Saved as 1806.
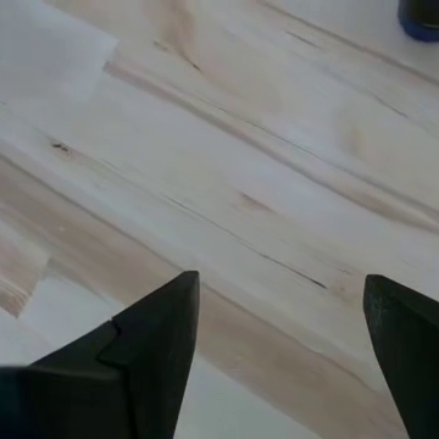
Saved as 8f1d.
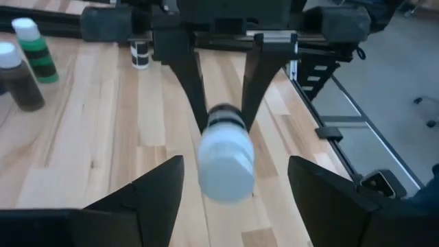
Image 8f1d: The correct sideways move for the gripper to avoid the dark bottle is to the right.
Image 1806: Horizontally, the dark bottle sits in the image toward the right.
